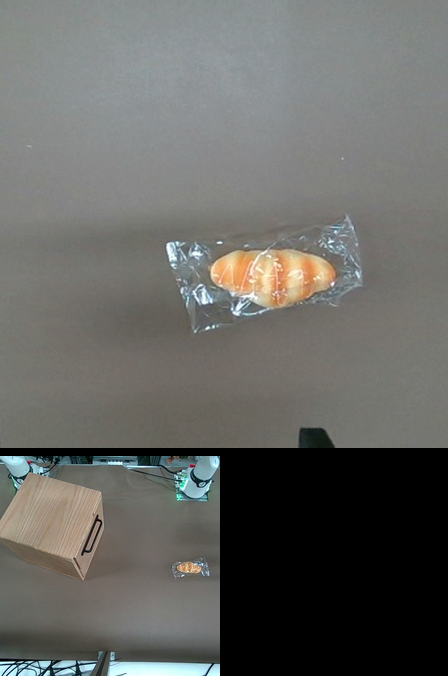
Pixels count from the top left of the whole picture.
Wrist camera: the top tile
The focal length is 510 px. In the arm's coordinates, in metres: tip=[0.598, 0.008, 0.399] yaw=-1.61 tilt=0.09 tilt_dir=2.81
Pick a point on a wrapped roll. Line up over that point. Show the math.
Wrapped roll: at (269, 275)
Spot straight below the gripper: (178, 204)
Gap right in the image ≈ 0.095 m
Gap up in the image ≈ -0.068 m
Image right, in the arm's axes = (cos(yaw), sin(yaw)) = (cos(-1.61), sin(-1.61)) = (-0.039, -0.999)
Image up, in the arm's axes = (-sin(yaw), cos(yaw)) = (0.999, -0.039)
Move = gap right × image right + gap up × image up = 0.095 × (-0.039, -0.999) + (-0.068) × (0.999, -0.039) = (-0.072, -0.092) m
New position = tip + move = (0.598, 0.008) + (-0.072, -0.092) = (0.526, -0.084) m
Distance to move = √((-0.072)² + (-0.092)²) = 0.117 m
Already lined up (within 0.02 m)? 0.117 ≥ 0.02, so no
